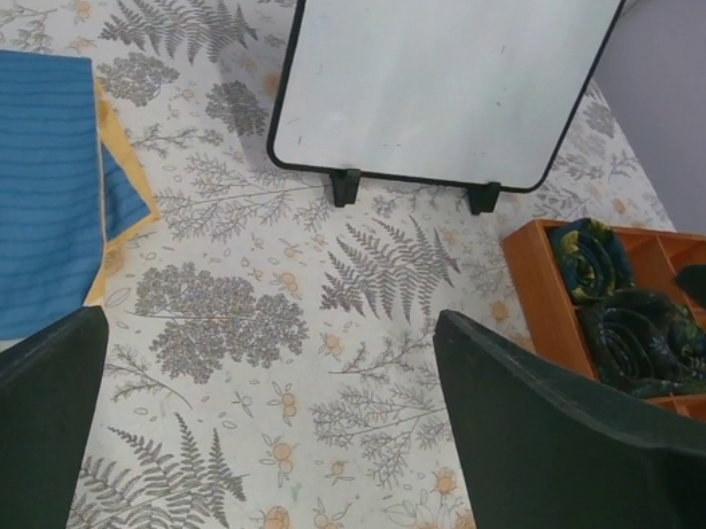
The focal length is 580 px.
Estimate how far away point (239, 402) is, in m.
0.397
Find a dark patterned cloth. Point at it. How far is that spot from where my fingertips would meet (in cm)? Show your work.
Where the fingertips would meet: pixel (273, 321), depth ≈ 14.9 cm
Dark patterned cloth: pixel (655, 355), depth ≈ 49.5 cm
Ahead = object depth - fingertip depth = 49.5 - 14.9 = 34.6 cm
Right of the fingertips ≈ 32.7 cm
Down from the fingertips ≈ 7.4 cm
Total distance = sqrt(ahead^2 + right^2 + down^2) = sqrt(34.6^2 + 32.7^2 + 7.4^2) = 48.2 cm
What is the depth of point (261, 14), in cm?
59.2
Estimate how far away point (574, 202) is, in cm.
65.0
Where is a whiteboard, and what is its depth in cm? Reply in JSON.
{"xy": [454, 18], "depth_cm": 45.9}
